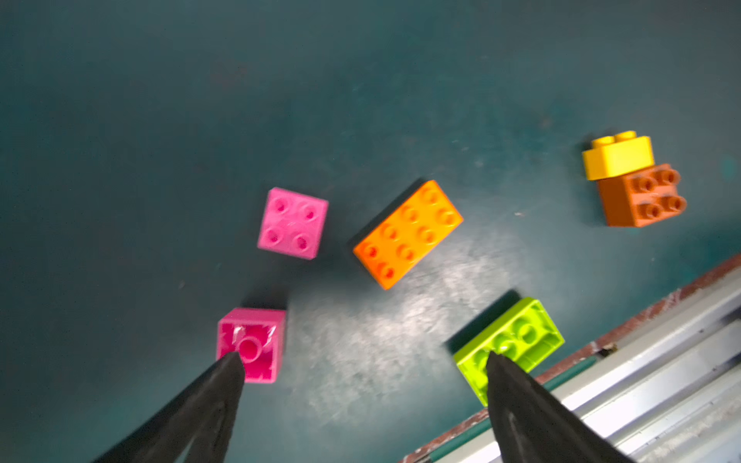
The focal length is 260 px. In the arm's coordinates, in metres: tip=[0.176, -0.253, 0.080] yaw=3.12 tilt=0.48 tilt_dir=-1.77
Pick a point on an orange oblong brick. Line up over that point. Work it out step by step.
Orange oblong brick: at (402, 240)
Going straight down, the gripper lands at: (357, 309)
Gap right in the picture ≈ 0.027 m
Gap up in the picture ≈ 0.042 m
Picture right, in the arm's axes = (cos(yaw), sin(yaw)) = (cos(3.12), sin(3.12)) = (-1.000, 0.022)
Picture up, in the arm's axes = (-sin(yaw), cos(yaw)) = (-0.022, -1.000)
Move = gap right × picture right + gap up × picture up = 0.027 × (-1.000, 0.022) + 0.042 × (-0.022, -1.000) = (-0.028, -0.041) m
Target = tip + move = (0.176, -0.253) + (-0.028, -0.041) = (0.148, -0.294) m
Distance to move = √((-0.028)² + (-0.041)²) = 0.050 m
Lined up before the move (within 0.02 m)? 0.050 ≥ 0.02, so no
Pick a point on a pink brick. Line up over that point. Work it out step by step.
Pink brick: at (294, 216)
Going straight down, the gripper lands at: (357, 309)
Gap right in the picture ≈ -0.035 m
Gap up in the picture ≈ 0.055 m
Picture right, in the arm's axes = (cos(yaw), sin(yaw)) = (cos(3.12), sin(3.12)) = (-1.000, 0.022)
Picture up, in the arm's axes = (-sin(yaw), cos(yaw)) = (-0.022, -1.000)
Move = gap right × picture right + gap up × picture up = -0.035 × (-1.000, 0.022) + 0.055 × (-0.022, -1.000) = (0.034, -0.056) m
Target = tip + move = (0.176, -0.253) + (0.034, -0.056) = (0.210, -0.309) m
Distance to move = √(0.034² + (-0.056)²) = 0.066 m
Lined up before the move (within 0.02 m)? 0.066 ≥ 0.02, so no
